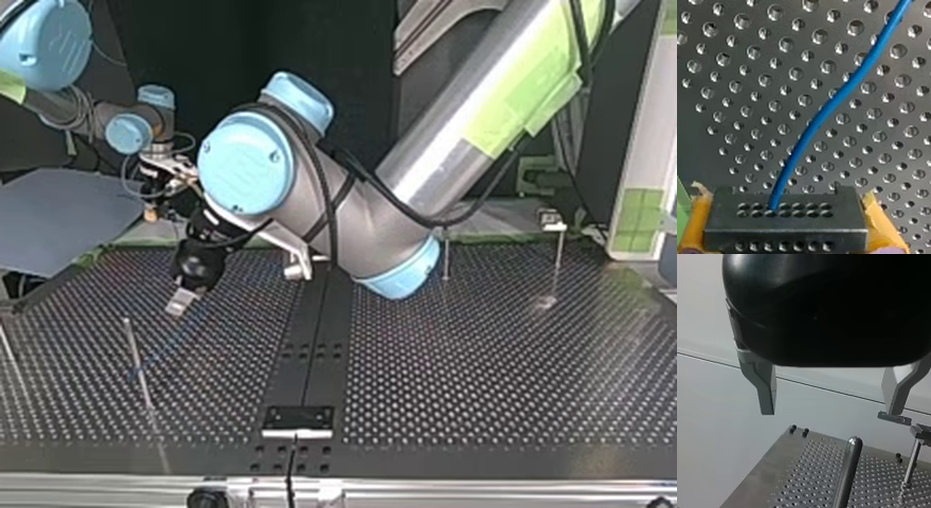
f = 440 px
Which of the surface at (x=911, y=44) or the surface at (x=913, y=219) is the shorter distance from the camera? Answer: surface at (x=911, y=44)
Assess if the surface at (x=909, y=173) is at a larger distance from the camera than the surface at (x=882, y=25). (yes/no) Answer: Yes.
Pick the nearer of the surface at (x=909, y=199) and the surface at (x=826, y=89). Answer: surface at (x=826, y=89)
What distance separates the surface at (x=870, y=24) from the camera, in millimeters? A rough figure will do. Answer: 248
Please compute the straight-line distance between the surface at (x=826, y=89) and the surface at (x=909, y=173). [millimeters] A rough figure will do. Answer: 92
